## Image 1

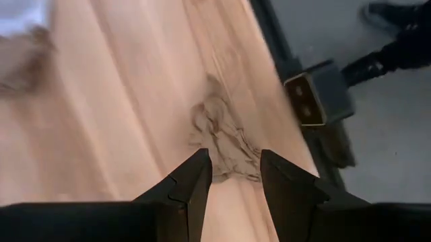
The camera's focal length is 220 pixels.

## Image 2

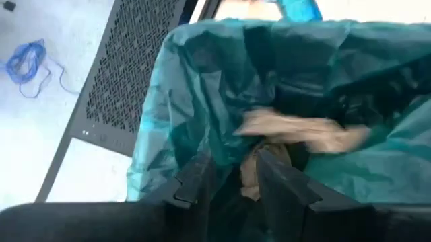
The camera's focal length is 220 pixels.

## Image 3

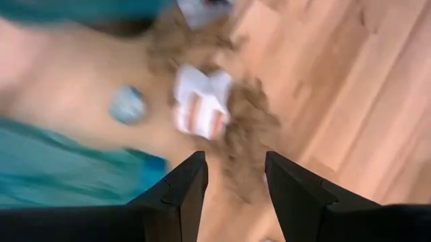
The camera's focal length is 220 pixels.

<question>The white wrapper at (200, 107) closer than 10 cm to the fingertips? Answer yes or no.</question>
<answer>No.</answer>
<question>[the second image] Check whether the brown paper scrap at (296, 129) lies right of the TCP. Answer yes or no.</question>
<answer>Yes.</answer>
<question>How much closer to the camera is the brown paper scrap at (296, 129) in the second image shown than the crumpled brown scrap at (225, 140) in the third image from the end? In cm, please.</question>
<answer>3.2 cm.</answer>
